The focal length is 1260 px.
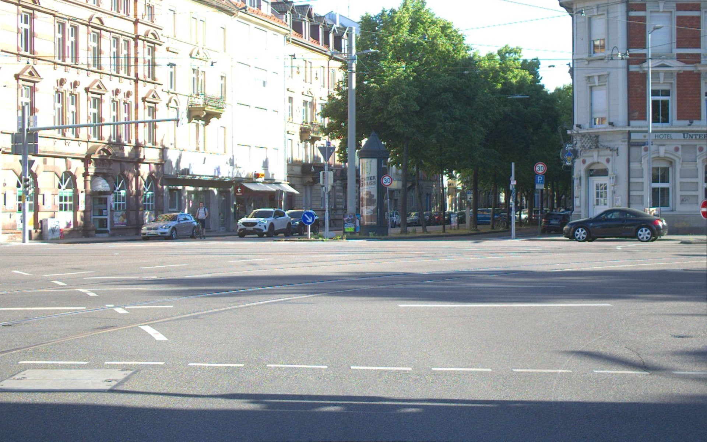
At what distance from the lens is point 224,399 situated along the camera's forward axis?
9.15m

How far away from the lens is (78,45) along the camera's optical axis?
65871 mm

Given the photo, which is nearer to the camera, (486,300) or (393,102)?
(486,300)

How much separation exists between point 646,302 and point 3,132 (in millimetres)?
46274

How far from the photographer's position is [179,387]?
9643mm

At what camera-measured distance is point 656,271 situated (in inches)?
950

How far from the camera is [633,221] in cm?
4865

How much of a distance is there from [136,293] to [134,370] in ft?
28.1

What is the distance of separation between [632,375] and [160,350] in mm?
4349

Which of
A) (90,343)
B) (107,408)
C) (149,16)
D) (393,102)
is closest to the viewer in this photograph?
(107,408)

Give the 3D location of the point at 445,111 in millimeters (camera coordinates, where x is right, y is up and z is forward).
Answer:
(5129, 5654, 68473)

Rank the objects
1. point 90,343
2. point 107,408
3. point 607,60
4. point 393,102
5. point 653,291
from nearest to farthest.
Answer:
point 107,408, point 90,343, point 653,291, point 607,60, point 393,102

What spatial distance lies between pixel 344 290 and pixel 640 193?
4043cm

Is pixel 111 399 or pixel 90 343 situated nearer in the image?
pixel 111 399

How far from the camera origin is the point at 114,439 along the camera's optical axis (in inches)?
304

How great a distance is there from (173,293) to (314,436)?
11110 millimetres

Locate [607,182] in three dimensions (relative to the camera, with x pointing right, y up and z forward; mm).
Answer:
(12032, 1594, 59144)

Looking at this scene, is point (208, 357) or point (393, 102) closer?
point (208, 357)

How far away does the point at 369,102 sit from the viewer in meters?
69.7

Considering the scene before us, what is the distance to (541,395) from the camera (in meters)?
9.69

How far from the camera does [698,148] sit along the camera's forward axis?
189 ft

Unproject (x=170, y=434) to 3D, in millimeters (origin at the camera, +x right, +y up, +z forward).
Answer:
(-1140, -1364, 7946)

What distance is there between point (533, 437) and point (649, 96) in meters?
51.5
